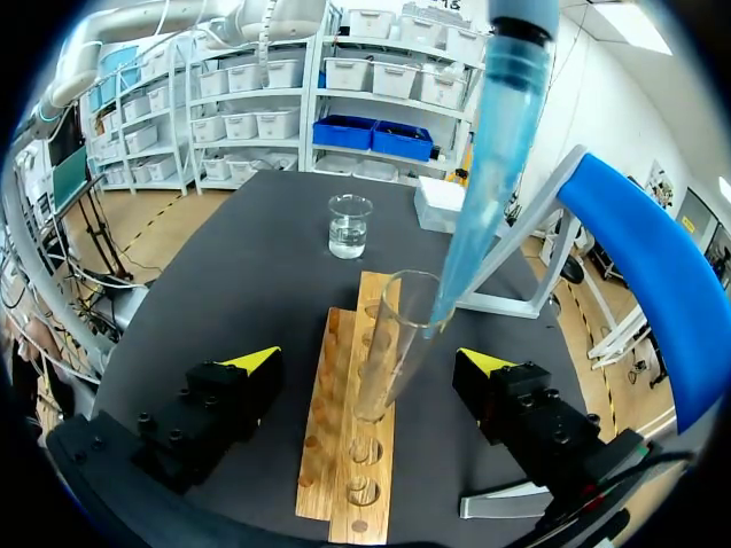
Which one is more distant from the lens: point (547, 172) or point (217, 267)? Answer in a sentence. When point (547, 172) and point (217, 267) are compared by camera distance, the farther is point (547, 172).
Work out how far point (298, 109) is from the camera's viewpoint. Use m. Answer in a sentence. Looking through the camera, point (298, 109) is about 1.54 m away.
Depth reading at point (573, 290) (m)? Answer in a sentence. Along the camera's viewing axis, point (573, 290) is 1.63 m out.
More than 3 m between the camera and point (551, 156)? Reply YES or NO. NO
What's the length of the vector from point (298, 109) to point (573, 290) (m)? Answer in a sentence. Between point (298, 109) and point (573, 290), the distance is 2.87 m.
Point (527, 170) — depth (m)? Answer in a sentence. From the lens, point (527, 170) is about 1.92 m away.
